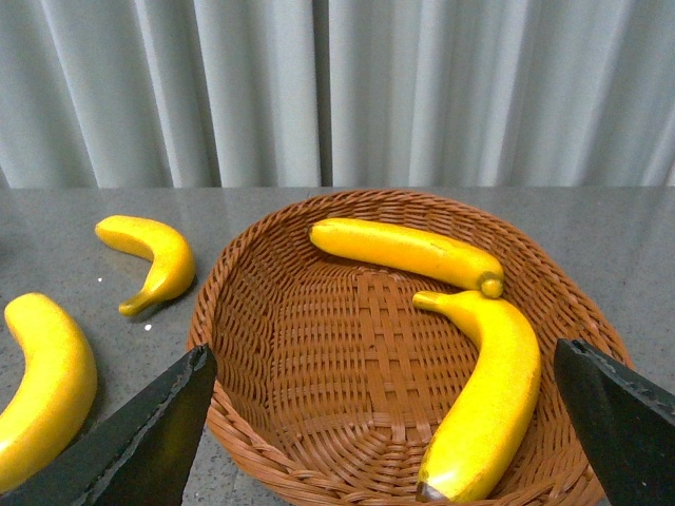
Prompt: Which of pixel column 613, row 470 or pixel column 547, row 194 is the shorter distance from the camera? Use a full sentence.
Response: Between pixel column 613, row 470 and pixel column 547, row 194, the one that comes first in depth is pixel column 613, row 470.

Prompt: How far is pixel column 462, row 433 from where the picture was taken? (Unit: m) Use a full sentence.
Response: Seen from the camera, pixel column 462, row 433 lies at a depth of 0.207 meters.

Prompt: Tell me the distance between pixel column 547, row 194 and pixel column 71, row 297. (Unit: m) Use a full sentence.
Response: Pixel column 71, row 297 lies at a distance from pixel column 547, row 194 of about 0.622 meters.

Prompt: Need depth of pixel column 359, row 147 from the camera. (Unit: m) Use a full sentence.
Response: The distance between the lens and pixel column 359, row 147 is 0.633 meters.

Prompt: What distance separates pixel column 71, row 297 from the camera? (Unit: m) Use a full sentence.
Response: The distance between the camera and pixel column 71, row 297 comes out to 0.396 meters.

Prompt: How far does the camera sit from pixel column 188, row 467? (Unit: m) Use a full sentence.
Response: From the lens, pixel column 188, row 467 is about 0.087 meters away.

